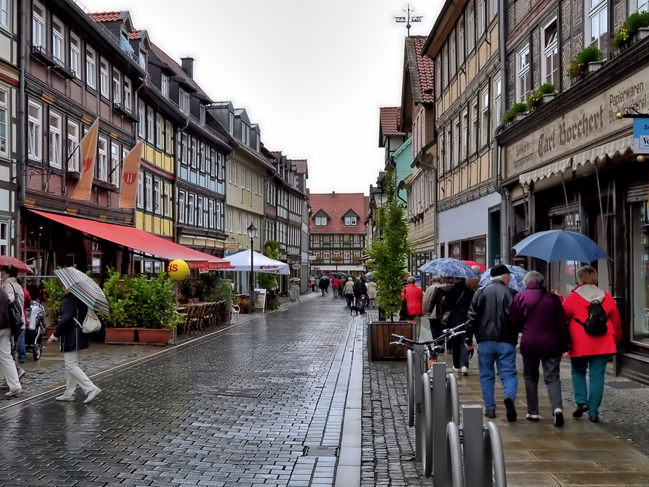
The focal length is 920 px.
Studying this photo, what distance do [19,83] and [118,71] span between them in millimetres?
10226

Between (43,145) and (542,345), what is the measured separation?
17.4m

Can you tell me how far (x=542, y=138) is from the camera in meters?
18.8

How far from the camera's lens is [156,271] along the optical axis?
39.6m

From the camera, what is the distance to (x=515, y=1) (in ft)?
71.2

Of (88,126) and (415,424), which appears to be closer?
(415,424)

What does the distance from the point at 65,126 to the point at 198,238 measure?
2096 centimetres

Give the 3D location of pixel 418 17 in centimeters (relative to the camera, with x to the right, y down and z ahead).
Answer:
(524, -1267, 5244)

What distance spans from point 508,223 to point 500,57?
402cm

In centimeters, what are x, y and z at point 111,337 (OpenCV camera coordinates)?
(-499, 221, 2130)

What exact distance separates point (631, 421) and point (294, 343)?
13266 mm

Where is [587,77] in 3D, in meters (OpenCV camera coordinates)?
(4.26, -2.70, 15.46)

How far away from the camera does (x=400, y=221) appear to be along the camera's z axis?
19.2m

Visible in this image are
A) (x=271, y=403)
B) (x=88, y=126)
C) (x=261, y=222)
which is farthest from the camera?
(x=261, y=222)

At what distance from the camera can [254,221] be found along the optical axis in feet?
216

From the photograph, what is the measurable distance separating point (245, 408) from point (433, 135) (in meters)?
28.3

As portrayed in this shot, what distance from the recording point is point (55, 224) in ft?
82.2

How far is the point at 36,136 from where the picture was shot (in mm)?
23594

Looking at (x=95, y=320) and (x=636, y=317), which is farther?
(x=636, y=317)

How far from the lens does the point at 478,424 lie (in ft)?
14.2

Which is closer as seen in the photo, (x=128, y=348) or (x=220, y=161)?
(x=128, y=348)

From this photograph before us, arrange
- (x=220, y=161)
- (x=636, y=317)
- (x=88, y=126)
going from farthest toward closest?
(x=220, y=161)
(x=88, y=126)
(x=636, y=317)

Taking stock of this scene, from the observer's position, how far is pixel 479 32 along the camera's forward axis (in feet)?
85.7
